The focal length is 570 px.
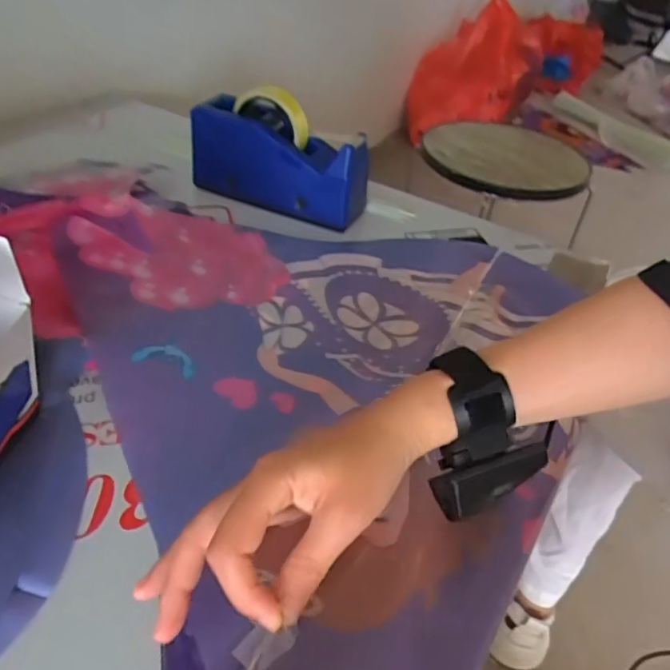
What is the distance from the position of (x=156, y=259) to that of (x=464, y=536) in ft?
1.246

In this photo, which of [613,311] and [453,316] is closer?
[613,311]

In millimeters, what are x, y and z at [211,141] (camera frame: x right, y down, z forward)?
(-143, -224, 655)

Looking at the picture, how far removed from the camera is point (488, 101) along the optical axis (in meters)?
2.539

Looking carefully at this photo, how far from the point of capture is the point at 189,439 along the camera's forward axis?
409 millimetres

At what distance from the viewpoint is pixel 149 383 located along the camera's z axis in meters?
0.448

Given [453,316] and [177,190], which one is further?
[177,190]

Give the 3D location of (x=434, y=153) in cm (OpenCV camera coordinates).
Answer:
(17.8, -32.5, 101.2)

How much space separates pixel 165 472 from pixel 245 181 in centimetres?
39.6

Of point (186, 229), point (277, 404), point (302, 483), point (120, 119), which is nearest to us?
point (302, 483)

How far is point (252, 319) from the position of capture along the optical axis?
52.3 centimetres

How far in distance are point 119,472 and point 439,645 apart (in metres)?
0.230

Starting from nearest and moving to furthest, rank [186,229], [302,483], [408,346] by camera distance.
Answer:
[302,483], [408,346], [186,229]

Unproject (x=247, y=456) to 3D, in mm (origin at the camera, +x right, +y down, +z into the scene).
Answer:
(-62, 86, 402)

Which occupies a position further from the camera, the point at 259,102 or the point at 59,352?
the point at 259,102

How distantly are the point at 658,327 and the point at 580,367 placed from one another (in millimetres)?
47

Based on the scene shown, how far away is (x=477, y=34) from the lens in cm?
243.8

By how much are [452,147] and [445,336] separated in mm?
611

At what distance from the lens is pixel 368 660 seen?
288 mm

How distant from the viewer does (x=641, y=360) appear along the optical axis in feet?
1.047

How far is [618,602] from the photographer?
34.67 inches

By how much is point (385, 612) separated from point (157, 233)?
1.386ft

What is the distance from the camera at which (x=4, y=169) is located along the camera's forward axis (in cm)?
98.2
